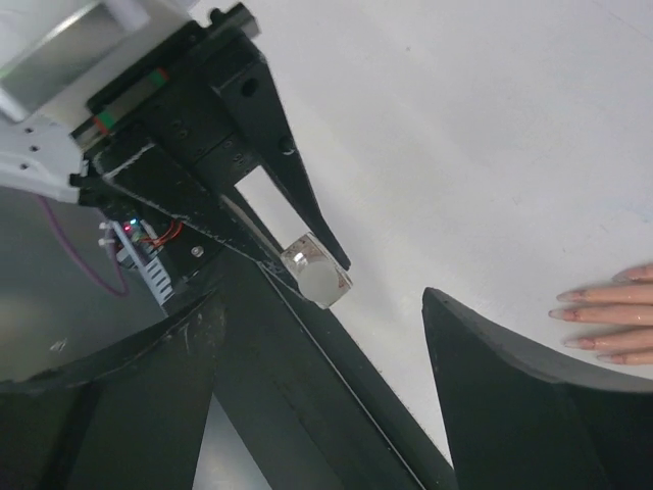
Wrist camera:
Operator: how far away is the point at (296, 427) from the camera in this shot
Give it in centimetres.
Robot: Approximately 42.8 centimetres
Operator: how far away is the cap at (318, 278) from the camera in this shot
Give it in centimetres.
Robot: Approximately 19.1 centimetres
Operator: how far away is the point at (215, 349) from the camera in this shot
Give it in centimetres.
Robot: Approximately 13.3 centimetres
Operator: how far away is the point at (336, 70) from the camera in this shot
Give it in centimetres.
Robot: Approximately 49.9 centimetres
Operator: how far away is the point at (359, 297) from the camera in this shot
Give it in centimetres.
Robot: Approximately 44.3 centimetres
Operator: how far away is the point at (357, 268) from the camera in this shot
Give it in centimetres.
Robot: Approximately 44.9 centimetres
